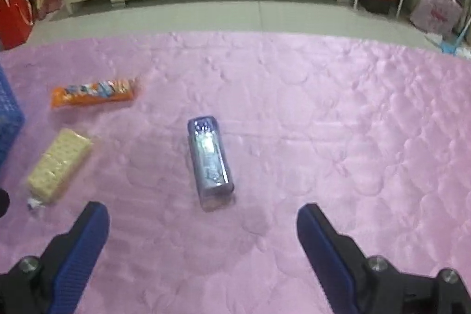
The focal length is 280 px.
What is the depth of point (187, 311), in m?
0.179
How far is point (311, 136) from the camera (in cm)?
27.3
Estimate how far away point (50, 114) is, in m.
0.334
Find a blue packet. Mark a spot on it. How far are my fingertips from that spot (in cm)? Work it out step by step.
Where the fingertips would meet: at (204, 208), depth: about 12.9 cm
Blue packet: at (210, 160), depth: about 24.2 cm
Forward = object depth - fingertip depth = 24.2 - 12.9 = 11.3 cm
Right of the fingertips: about 0.6 cm
Down from the fingertips: about -1.0 cm
Total distance = sqrt(forward^2 + right^2 + down^2) = sqrt(11.3^2 + 0.6^2 + (-1.0)^2) = 11.4 cm
